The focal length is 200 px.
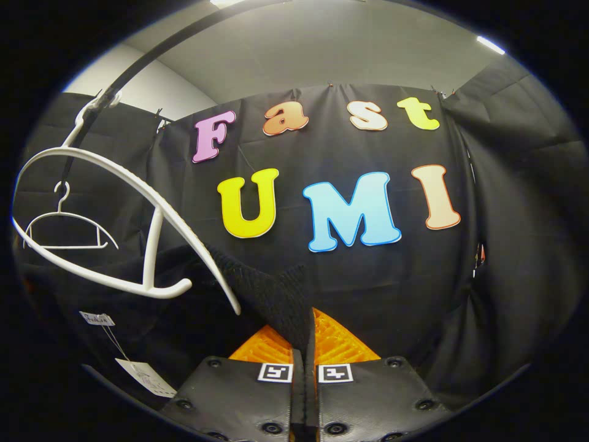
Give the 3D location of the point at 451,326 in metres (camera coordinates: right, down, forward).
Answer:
(0.703, 0.538, 0.540)

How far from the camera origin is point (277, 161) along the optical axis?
0.79m

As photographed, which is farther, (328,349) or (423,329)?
(423,329)

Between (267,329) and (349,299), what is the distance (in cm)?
64.7

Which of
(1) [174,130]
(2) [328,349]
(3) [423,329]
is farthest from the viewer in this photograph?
(1) [174,130]

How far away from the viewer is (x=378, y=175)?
0.68m

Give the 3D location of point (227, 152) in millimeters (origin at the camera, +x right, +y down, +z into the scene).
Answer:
(-325, -372, 853)

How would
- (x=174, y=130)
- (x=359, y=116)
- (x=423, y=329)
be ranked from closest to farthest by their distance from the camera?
(x=423, y=329), (x=359, y=116), (x=174, y=130)

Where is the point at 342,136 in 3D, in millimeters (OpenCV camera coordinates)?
(198, -405, 740)

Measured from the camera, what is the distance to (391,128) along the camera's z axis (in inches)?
27.31

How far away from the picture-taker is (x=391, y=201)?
661mm

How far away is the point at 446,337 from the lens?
0.53m

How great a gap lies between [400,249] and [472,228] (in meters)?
0.36

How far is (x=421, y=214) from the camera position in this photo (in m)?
0.63

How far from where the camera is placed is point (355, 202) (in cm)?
69.2

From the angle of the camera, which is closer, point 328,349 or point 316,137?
point 328,349

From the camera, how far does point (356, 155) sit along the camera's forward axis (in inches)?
28.14

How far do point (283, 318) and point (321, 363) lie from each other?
0.04 meters

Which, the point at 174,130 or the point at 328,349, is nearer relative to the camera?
the point at 328,349

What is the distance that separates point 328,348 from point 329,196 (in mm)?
672

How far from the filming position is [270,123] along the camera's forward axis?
0.83 meters

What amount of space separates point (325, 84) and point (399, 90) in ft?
1.35

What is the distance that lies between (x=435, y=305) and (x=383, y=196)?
56.1 cm
